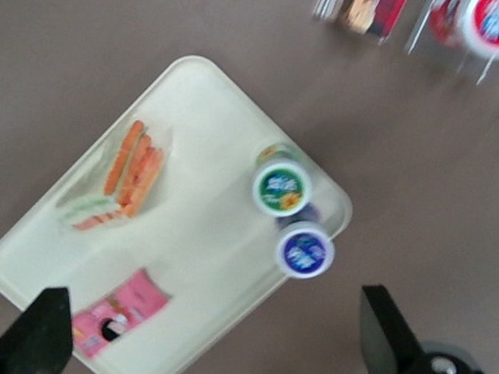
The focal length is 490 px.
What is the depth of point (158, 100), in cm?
54.2
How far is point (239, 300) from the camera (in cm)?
59.0
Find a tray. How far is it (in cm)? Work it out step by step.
Pixel: (201, 238)
Opposite edges: (84, 155), (246, 314)
Apparent size = √((246 − 84)² + (314 − 155)²) = 227 px
Real size ≈ 26.8 cm
Distance = focal length × real size / apparent size = 490 × 26.8 / 227 = 57.9 cm
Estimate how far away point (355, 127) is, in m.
0.545
